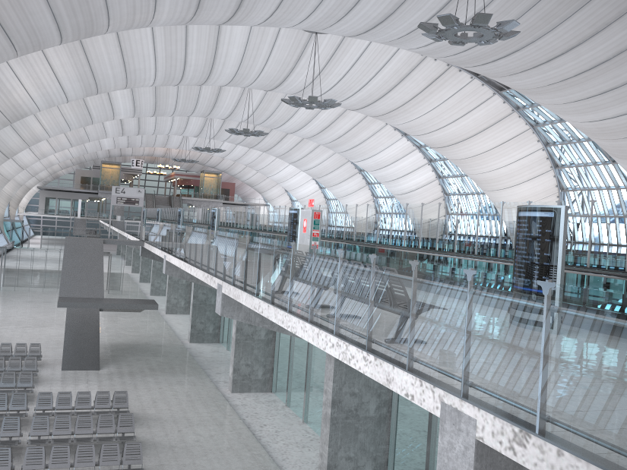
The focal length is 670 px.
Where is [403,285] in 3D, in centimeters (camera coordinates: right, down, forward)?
(89, 50, 663)

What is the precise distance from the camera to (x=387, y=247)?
1781 centimetres

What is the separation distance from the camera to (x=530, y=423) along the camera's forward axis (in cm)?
472

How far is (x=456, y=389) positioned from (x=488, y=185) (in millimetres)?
55756

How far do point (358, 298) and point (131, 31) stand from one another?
38718 mm

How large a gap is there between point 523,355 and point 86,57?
42.9m

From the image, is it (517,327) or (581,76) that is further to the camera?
(581,76)

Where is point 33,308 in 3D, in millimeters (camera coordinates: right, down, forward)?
(-17263, 4541, 41819)

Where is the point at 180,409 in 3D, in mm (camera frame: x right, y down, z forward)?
(-4351, 5714, 22244)

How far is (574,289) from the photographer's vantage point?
4.37m

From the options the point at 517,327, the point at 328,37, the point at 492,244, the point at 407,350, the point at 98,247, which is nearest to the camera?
the point at 517,327

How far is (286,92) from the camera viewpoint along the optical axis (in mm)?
54147

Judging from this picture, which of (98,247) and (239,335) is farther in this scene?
(98,247)

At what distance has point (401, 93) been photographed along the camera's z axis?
51.1m

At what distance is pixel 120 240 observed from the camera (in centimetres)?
3230

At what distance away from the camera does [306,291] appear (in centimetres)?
938

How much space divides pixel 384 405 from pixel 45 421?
8.94 meters

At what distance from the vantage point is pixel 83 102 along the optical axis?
199 ft

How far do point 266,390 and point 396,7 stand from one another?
19.2 m

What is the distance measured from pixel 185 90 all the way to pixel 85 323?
3700 cm

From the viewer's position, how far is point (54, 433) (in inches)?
693

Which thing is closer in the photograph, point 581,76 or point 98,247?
point 98,247

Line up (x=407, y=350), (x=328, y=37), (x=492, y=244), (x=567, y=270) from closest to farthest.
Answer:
(x=407, y=350), (x=567, y=270), (x=492, y=244), (x=328, y=37)
